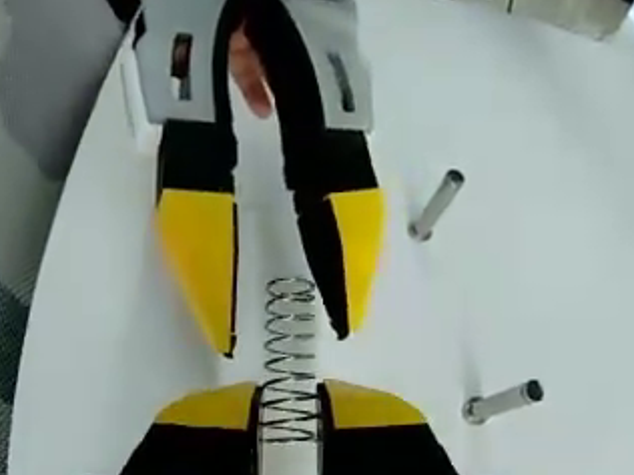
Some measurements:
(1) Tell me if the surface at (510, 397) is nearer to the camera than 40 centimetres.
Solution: Yes
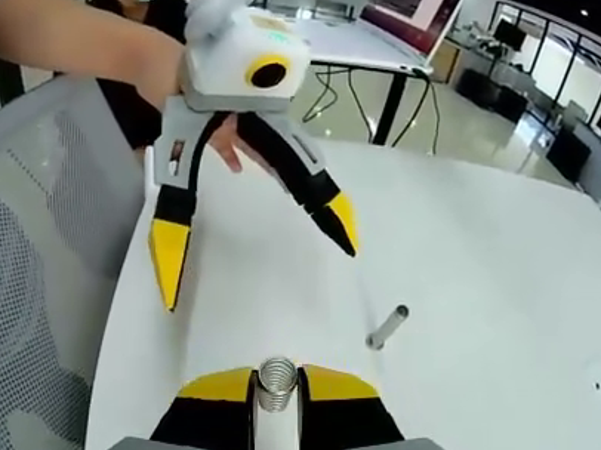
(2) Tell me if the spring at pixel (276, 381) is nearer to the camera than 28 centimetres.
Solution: Yes
